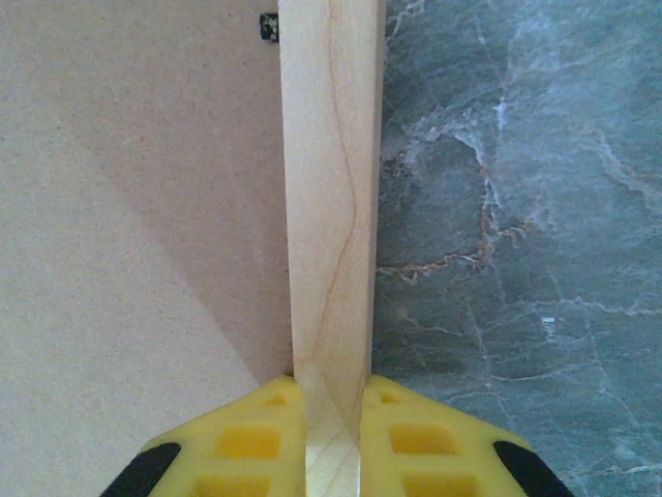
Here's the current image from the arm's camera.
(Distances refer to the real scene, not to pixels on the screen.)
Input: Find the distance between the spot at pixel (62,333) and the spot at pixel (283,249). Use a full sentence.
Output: The distance of the spot at pixel (62,333) from the spot at pixel (283,249) is about 7.2 cm.
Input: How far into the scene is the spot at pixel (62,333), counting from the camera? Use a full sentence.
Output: Seen from the camera, the spot at pixel (62,333) lies at a depth of 11.3 cm.
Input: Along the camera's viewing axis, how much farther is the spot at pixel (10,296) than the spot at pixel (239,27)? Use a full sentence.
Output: The depth offset of the spot at pixel (10,296) relative to the spot at pixel (239,27) is 3.3 cm.
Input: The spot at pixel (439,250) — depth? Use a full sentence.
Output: The spot at pixel (439,250) sits 8.5 cm from the camera.
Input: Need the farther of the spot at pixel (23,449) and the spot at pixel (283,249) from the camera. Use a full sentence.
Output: Comparing the spot at pixel (283,249) and the spot at pixel (23,449), the more distant object is the spot at pixel (23,449).
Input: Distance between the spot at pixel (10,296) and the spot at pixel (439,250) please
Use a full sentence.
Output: Taking depth into account, the spot at pixel (10,296) and the spot at pixel (439,250) are 11.5 cm apart.
